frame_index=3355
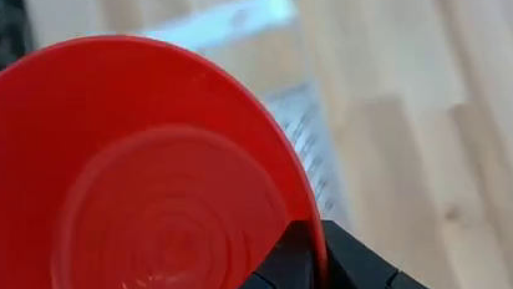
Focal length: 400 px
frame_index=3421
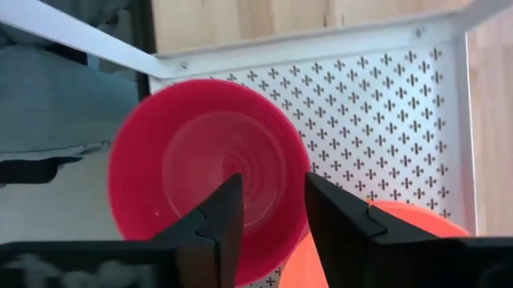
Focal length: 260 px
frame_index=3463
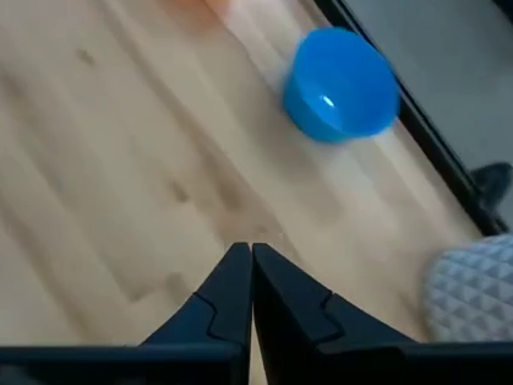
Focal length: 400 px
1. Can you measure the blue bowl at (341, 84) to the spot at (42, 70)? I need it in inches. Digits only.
11.7
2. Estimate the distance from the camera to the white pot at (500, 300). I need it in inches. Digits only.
13.5
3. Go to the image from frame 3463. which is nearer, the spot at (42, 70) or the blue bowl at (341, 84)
spot at (42, 70)
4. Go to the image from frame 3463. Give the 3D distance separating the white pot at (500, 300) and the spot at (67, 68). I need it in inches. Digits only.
16.2
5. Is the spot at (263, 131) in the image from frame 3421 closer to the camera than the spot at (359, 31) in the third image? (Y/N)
Y
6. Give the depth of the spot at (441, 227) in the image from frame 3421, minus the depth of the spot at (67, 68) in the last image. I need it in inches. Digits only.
-7.1
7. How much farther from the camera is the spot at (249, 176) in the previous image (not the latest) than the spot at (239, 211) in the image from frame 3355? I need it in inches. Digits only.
1.8
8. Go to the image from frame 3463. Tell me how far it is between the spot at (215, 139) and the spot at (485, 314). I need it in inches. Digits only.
11.0
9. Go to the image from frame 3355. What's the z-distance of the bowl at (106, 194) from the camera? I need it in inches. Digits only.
5.5
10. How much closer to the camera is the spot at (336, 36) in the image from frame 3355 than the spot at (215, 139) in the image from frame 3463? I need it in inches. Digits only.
2.7
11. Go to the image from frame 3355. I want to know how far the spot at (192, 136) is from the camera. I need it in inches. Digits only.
5.4
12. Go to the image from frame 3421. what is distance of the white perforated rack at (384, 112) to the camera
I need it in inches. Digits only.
7.2
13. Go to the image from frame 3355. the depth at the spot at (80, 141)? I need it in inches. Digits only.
5.4
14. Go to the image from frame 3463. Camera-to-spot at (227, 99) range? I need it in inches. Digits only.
15.3
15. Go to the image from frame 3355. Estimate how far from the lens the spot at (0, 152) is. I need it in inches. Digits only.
5.0
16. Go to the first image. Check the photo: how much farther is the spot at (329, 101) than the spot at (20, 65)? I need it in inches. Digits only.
7.1
